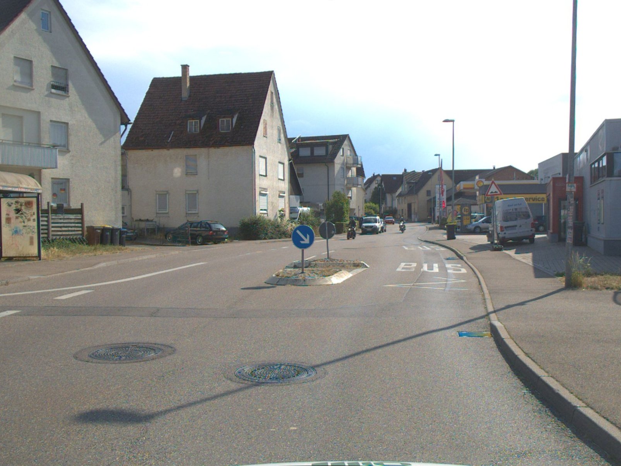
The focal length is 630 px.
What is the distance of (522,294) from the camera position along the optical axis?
43.3 ft

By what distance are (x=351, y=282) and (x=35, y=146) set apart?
21.0 metres

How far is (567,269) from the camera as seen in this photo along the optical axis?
1890 cm

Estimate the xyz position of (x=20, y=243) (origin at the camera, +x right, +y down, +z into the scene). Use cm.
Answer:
(-953, 34, 2089)

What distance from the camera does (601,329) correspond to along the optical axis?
8.45 meters

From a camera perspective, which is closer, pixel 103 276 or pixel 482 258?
pixel 103 276

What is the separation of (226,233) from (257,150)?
835 centimetres

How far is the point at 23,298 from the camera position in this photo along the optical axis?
12546 mm

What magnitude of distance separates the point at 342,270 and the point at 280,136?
3715 centimetres

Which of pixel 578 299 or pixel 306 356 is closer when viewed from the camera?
pixel 306 356

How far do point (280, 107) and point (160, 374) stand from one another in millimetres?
47879

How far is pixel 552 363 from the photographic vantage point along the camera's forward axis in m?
6.41

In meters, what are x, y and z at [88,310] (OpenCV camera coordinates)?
(-3.85, 1.29, 10.99)

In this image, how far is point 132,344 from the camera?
820cm

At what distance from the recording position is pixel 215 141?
47052 millimetres

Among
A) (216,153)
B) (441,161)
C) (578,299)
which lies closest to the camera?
(578,299)

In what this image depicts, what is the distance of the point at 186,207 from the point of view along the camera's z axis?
47.6 meters

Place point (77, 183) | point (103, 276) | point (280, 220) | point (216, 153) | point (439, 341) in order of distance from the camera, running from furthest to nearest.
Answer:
point (280, 220) → point (216, 153) → point (77, 183) → point (103, 276) → point (439, 341)

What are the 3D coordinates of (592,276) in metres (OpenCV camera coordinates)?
(7.33, 1.07, 16.10)

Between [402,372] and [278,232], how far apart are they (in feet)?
133

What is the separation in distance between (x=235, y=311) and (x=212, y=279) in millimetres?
5561

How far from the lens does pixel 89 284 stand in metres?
15.2

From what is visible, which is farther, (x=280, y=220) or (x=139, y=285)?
(x=280, y=220)
